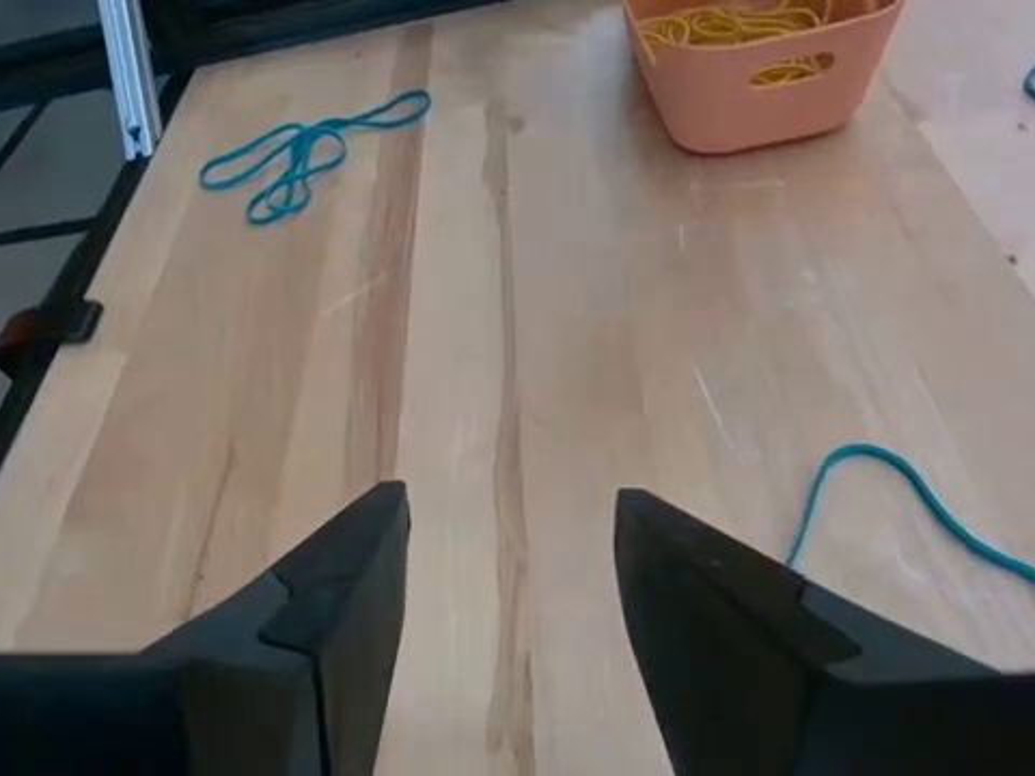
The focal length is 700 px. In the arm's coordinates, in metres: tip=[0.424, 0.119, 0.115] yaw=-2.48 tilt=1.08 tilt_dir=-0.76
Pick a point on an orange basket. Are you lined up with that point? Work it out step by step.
Orange basket: at (729, 115)
Spot straight below the gripper: (602, 721)
Gap right in the image ≈ 0.093 m
Gap up in the image ≈ 0.238 m
Image right, in the arm's axes = (cos(yaw), sin(yaw)) = (cos(-2.48), sin(-2.48)) = (-0.789, -0.614)
Image up, in the arm's axes = (-sin(yaw), cos(yaw)) = (0.614, -0.789)
Move = gap right * image right + gap up * image up = 0.093 * (-0.789, -0.614) + 0.238 * (0.614, -0.789) = (0.073, -0.245) m
New position = tip + move = (0.424, 0.119) + (0.073, -0.245) = (0.497, -0.126) m
Distance to move = sqrt(0.073^2 + (-0.245)^2) = 0.256 m
Lined up (within 0.02 m)? 0.256 >= 0.02, so no
